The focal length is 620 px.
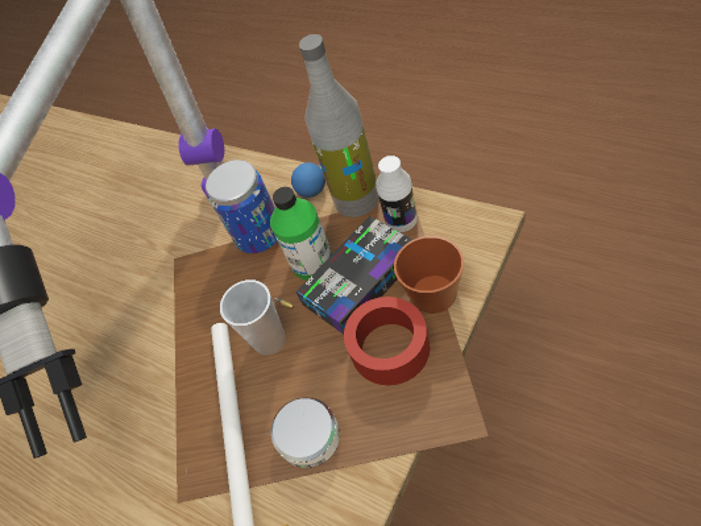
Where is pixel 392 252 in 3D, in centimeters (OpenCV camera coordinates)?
(5.8, -1.5, 89.8)

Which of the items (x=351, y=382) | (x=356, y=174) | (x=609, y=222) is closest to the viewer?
(x=351, y=382)

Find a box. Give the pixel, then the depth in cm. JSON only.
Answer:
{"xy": [353, 273], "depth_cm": 89.1}

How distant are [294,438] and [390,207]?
0.357 m

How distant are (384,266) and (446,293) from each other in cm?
10.7

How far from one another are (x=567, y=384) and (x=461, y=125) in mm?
860

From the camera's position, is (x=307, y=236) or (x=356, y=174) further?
(x=356, y=174)

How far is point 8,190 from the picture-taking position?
654 mm

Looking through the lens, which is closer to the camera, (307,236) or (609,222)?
(307,236)

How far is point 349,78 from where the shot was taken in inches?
85.17

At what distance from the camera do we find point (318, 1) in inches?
96.87

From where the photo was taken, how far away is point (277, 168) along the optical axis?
1100mm

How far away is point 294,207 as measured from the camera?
0.845 meters

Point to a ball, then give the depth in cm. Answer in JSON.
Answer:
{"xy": [307, 179], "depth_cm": 100.0}

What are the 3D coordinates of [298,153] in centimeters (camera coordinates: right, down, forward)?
(-16.9, -35.1, 201.0)

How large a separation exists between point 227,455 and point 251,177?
392 millimetres

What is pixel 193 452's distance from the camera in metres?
0.823

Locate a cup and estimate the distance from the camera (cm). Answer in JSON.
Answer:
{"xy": [430, 272], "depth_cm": 89.9}

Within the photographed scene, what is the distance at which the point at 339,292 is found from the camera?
34.56 inches

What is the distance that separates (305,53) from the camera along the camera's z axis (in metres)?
0.776

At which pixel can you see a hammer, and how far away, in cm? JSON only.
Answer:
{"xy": [237, 473], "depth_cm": 76.9}
